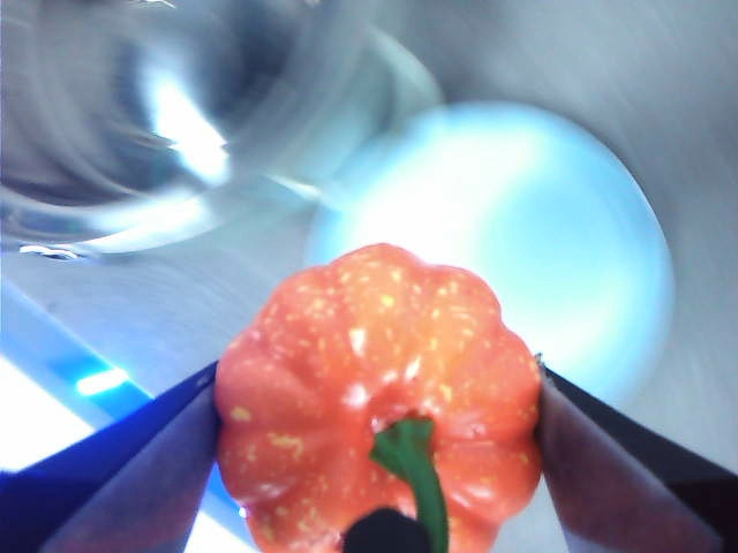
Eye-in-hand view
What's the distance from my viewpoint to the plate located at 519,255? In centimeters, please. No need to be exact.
32cm
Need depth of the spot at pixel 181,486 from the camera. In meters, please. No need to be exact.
0.10m
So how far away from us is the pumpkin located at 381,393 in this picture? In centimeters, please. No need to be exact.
10cm
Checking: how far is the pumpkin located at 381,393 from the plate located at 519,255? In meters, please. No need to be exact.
0.24m
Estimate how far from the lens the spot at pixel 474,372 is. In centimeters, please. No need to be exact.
11cm
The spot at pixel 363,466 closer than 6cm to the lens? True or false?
false
